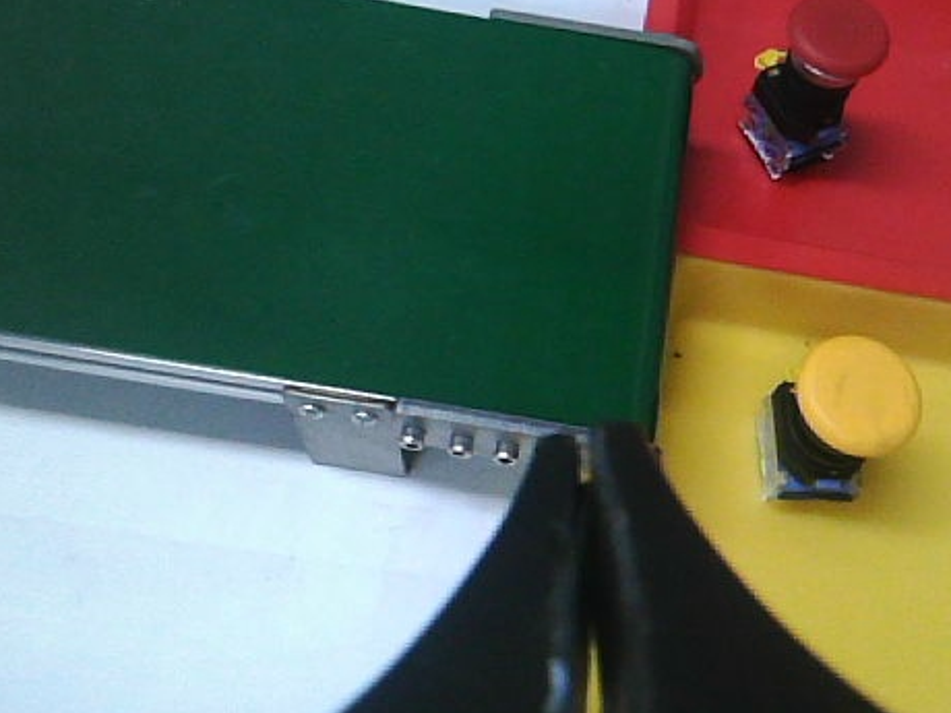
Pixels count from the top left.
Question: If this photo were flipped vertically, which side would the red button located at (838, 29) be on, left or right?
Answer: right

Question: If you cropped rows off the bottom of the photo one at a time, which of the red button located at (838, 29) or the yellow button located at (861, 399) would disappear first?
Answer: the yellow button

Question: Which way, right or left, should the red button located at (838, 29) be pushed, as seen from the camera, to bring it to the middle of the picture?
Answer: left

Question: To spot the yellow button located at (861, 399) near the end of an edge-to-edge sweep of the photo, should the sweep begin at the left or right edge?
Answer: left

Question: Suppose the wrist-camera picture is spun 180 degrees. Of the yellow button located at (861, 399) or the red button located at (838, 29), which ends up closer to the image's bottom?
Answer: the red button

